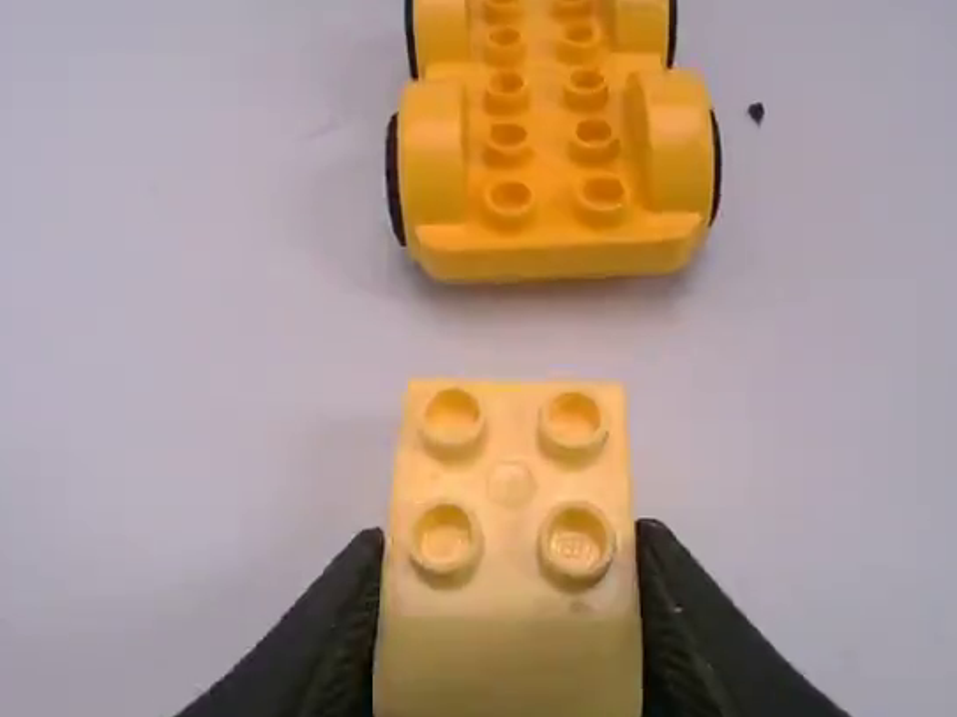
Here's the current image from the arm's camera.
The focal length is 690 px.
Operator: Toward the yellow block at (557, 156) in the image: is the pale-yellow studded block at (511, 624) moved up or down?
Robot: Up.
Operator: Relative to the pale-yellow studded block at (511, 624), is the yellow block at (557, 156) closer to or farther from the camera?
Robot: Farther.
